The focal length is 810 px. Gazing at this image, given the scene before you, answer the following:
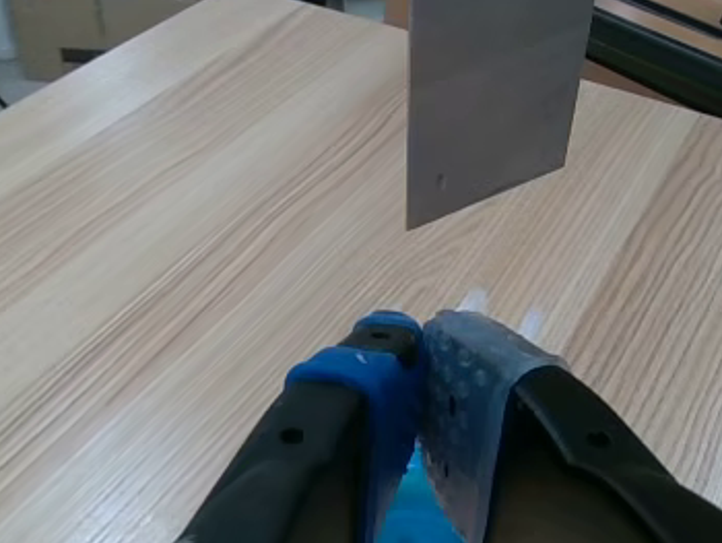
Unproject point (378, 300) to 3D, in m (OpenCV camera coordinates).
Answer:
(0.009, 0.015, 0.411)

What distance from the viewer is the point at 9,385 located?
35.7cm

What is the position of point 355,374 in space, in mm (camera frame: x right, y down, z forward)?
(-1, 13, 105)

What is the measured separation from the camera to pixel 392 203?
47.6 centimetres

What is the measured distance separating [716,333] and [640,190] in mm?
123

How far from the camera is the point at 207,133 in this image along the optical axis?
0.528 metres

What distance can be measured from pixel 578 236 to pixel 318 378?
1.244 feet

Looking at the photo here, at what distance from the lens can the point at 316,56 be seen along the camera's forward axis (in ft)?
2.025

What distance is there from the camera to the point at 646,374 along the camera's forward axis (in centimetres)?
37.9

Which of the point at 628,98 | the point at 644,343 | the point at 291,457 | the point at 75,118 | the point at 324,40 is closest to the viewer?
the point at 291,457

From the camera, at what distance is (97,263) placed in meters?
0.423

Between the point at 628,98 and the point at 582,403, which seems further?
the point at 628,98

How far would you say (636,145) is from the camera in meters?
0.539

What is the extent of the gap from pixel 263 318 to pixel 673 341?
201 mm

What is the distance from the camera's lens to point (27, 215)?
1.486 ft

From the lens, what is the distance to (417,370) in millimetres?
120

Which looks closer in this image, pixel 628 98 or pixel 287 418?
pixel 287 418

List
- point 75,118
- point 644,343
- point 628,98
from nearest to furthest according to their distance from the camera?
point 644,343 → point 75,118 → point 628,98

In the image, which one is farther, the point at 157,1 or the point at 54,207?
the point at 157,1

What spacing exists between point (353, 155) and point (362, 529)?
0.421 metres

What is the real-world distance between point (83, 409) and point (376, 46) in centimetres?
39.0

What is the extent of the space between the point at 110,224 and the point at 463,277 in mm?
195

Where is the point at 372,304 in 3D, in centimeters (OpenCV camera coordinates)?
(0.6, 1.7, 40.8)
